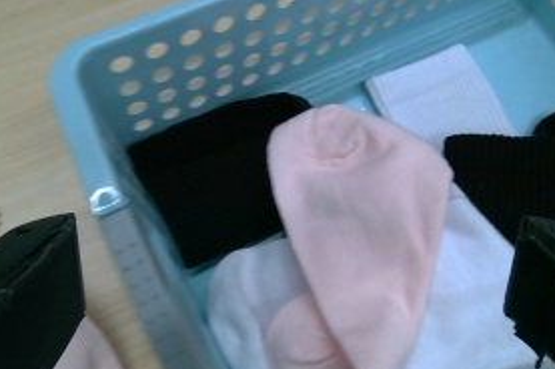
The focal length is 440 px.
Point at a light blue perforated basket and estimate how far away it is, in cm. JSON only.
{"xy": [305, 29], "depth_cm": 20.9}
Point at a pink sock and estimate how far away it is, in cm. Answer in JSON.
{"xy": [359, 175], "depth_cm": 19.8}
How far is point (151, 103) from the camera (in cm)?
20.1
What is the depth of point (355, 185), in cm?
19.7
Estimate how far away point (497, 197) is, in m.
0.20
